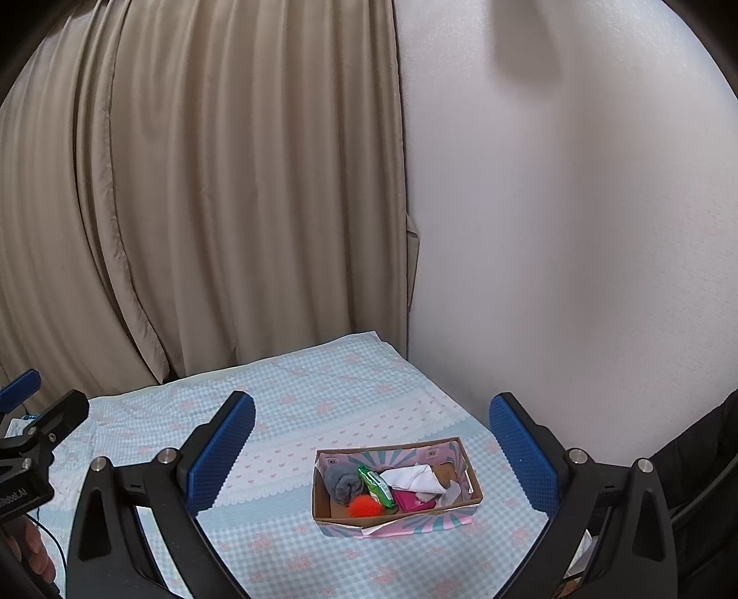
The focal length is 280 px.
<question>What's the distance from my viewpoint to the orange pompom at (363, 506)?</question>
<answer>49 cm.</answer>
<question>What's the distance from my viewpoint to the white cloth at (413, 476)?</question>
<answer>54 cm.</answer>
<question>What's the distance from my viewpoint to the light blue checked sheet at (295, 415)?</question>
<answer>81 cm.</answer>
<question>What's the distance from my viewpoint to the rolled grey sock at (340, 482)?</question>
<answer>53 cm.</answer>
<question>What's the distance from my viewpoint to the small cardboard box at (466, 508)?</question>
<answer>44 cm.</answer>
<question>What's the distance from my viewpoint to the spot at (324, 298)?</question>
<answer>116 cm.</answer>
